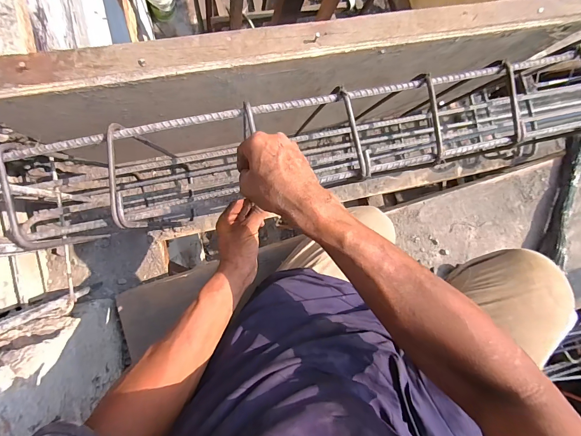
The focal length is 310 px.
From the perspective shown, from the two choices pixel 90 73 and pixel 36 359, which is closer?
pixel 90 73

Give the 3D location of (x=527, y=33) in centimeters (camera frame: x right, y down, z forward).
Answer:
(37.8, -29.8, 51.5)

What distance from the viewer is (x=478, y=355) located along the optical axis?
27.3cm

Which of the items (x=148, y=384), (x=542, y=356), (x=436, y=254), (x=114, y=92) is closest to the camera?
(x=148, y=384)

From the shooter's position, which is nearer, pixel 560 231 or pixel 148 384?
pixel 148 384

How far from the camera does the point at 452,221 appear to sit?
2.648ft

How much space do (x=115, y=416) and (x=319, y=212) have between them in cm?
28.6

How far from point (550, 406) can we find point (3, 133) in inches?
26.57

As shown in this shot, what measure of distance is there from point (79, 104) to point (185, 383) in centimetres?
37.6

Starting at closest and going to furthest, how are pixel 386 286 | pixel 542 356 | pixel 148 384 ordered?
pixel 386 286 → pixel 148 384 → pixel 542 356

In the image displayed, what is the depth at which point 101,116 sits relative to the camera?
43.9 cm

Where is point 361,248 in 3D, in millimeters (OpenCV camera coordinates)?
(66, 28, 304)

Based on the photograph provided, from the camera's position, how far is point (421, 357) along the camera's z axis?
307 millimetres

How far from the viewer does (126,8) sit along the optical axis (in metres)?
1.98

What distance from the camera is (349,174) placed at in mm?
483

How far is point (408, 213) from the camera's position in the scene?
777mm

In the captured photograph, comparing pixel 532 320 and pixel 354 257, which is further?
pixel 532 320

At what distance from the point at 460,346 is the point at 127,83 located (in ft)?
1.49

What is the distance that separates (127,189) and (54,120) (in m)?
0.30

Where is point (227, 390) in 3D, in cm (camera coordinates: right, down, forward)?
(-6.7, 17.6, 32.3)

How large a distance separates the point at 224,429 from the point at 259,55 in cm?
42.0

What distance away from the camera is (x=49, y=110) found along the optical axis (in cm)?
38.8

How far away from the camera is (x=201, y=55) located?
0.38 meters
